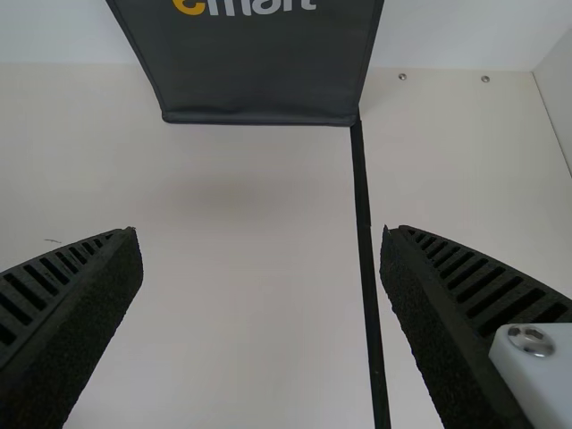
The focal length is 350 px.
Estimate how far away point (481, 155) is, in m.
0.519
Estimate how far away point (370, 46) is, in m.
0.421
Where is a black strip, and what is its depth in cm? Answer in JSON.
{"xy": [360, 174], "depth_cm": 50.1}
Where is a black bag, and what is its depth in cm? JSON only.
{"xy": [225, 62], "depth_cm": 43.3}
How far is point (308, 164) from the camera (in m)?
0.508
